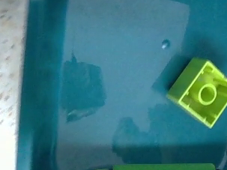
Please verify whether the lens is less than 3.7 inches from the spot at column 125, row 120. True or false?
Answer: False
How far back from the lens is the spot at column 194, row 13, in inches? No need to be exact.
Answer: 8 inches
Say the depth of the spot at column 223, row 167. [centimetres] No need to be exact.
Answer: 21 centimetres
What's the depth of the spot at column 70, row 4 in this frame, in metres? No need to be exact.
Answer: 0.17 metres
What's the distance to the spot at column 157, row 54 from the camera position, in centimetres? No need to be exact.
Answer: 19 centimetres
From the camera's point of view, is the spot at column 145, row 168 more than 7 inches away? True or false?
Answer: False
